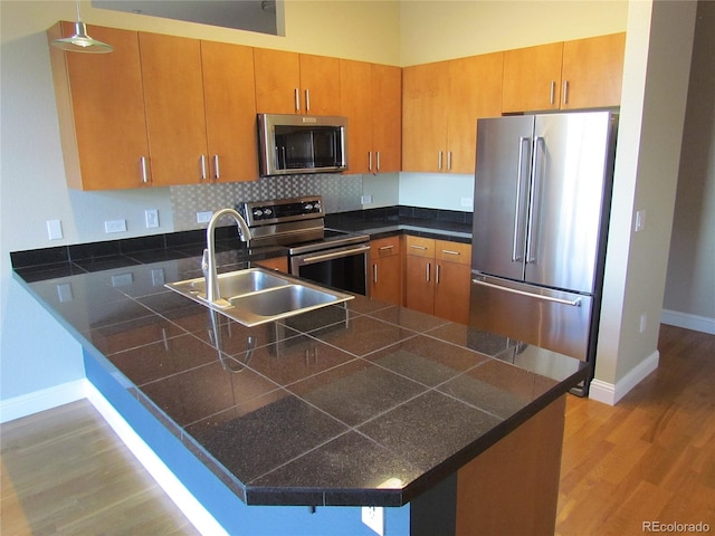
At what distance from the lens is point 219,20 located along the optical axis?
19.9 ft

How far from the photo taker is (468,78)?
151 inches

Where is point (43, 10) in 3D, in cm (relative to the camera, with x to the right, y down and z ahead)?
(-172, -141, 280)

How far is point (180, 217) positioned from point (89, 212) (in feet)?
1.84

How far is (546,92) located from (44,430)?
376 centimetres

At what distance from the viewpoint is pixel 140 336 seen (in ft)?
5.87

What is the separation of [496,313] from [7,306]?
3042mm

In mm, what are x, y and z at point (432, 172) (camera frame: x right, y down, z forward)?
(635, -804, 4297)

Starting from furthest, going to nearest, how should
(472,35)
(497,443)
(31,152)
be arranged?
(472,35), (31,152), (497,443)

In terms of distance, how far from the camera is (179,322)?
1.92 metres

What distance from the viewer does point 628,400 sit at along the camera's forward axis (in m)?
3.15

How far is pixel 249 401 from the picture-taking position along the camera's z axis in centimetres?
132

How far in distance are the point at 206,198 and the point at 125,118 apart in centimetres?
83

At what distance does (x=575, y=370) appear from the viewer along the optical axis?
58.8 inches

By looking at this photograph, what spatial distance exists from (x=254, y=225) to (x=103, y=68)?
1.33 metres

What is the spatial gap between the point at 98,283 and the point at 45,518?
1076 millimetres

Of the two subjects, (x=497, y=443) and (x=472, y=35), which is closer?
(x=497, y=443)

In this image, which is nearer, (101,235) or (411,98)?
(101,235)

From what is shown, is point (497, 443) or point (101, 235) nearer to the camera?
point (497, 443)

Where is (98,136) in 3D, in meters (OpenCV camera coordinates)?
(-1.41, -0.72, 2.79)

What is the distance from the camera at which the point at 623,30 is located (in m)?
3.31

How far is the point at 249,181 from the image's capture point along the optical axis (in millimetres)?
3654

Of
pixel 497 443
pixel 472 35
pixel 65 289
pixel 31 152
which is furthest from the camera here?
pixel 472 35
